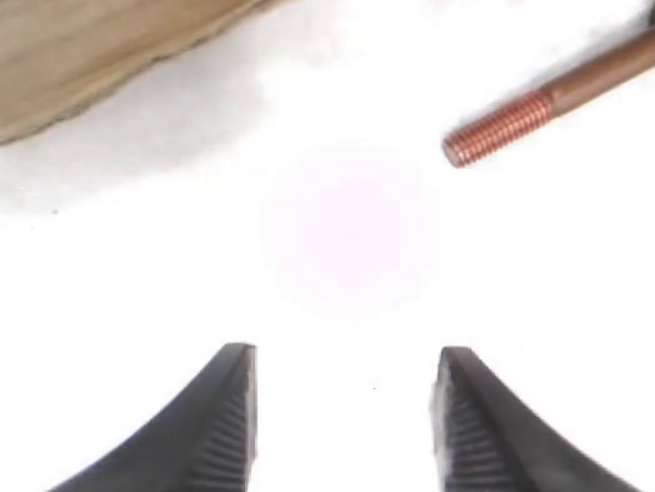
depth reading for the spot at pixel (333, 66) = 0.15 m
the spot at pixel (391, 336) depth estimate = 0.18 m
d(the spot at pixel (646, 173), the spot at pixel (156, 428)) = 0.15 m
the spot at pixel (643, 304) distance to camera = 0.19 m
the spot at pixel (156, 428) camera range = 0.09 m
the spot at pixel (233, 382) or the spot at pixel (646, 173) farther away = The spot at pixel (646, 173)
measured depth of the spot at pixel (228, 212) = 0.16 m
